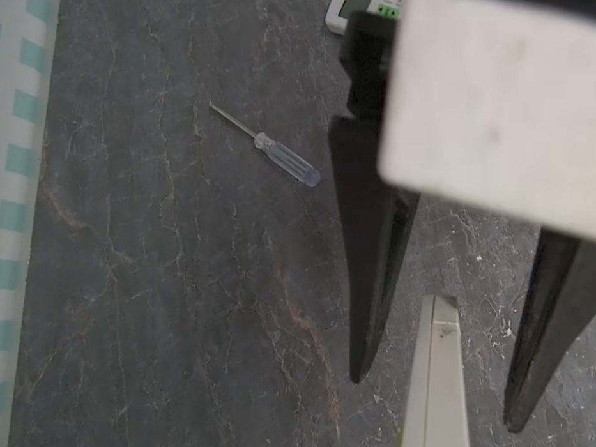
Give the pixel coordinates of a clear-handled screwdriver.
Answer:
(275, 149)

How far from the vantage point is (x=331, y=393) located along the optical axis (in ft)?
1.252

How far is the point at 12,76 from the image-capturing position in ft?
1.995

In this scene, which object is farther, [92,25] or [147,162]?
[92,25]

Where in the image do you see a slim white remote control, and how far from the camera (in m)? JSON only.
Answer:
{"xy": [434, 408], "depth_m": 0.094}

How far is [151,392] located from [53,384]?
10.7 centimetres

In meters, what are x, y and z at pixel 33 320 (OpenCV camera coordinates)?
(-0.250, 0.095, 0.531)

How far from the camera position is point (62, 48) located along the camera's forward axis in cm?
59.6

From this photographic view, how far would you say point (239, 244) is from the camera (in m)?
0.451

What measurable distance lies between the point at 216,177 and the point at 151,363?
0.584 feet

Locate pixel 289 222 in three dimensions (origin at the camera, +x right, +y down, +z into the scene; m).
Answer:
(-0.002, 0.000, 0.433)

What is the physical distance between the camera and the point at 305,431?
0.385 meters

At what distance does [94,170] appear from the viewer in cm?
54.1

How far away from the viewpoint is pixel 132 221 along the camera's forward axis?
0.508 meters

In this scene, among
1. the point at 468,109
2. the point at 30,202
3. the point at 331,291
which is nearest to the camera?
the point at 468,109

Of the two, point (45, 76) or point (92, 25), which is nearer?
point (92, 25)

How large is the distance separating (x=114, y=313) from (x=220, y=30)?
29.3cm

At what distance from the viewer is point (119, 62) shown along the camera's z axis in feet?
1.834

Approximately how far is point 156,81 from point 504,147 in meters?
0.528
